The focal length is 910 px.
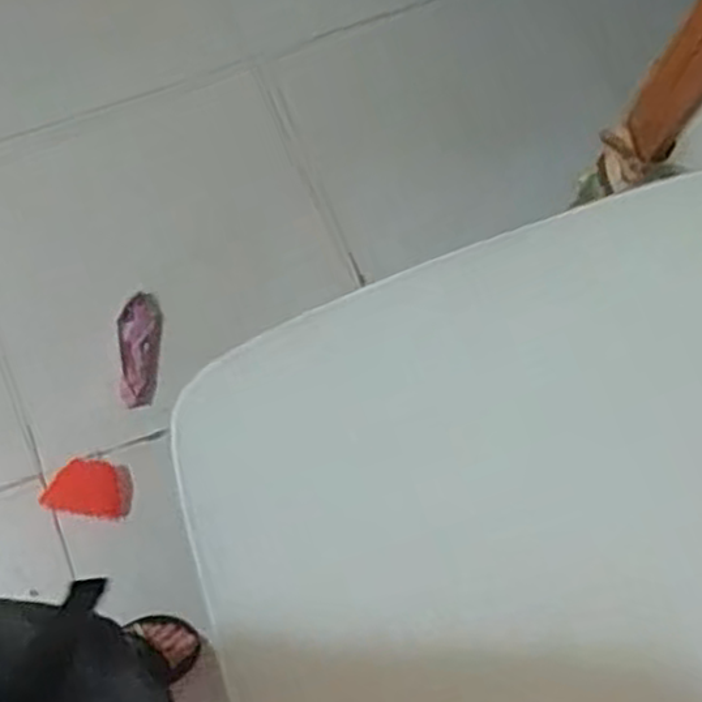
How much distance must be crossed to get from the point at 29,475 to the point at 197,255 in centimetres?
46.0

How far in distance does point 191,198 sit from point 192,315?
0.639ft

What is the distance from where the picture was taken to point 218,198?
1576mm

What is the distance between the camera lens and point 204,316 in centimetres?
155.4

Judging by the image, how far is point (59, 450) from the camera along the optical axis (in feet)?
4.756

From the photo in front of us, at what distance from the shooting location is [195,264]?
1546mm

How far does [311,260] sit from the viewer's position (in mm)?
1594

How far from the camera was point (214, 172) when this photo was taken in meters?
1.604

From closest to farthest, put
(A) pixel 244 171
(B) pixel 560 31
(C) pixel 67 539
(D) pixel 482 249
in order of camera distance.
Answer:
(D) pixel 482 249
(C) pixel 67 539
(A) pixel 244 171
(B) pixel 560 31

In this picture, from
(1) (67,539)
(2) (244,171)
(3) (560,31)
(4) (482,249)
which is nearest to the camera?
(4) (482,249)

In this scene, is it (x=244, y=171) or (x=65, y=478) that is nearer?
(x=65, y=478)

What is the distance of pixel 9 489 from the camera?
1420 millimetres

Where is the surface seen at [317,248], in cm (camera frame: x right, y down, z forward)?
(-5.9, -17.6, 158.9)

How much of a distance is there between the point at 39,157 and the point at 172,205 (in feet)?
0.745

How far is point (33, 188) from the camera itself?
149.1 centimetres

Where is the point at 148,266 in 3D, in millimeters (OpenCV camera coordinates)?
(-341, -141, 1526)

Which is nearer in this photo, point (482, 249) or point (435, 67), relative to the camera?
point (482, 249)

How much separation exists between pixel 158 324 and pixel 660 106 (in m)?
0.815

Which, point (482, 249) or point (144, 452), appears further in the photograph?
point (144, 452)

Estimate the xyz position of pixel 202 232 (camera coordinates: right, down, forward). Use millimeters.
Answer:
(-252, -200, 1553)

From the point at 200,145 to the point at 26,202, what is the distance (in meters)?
0.313

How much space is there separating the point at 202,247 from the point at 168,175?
137mm

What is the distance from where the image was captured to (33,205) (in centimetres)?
149.3
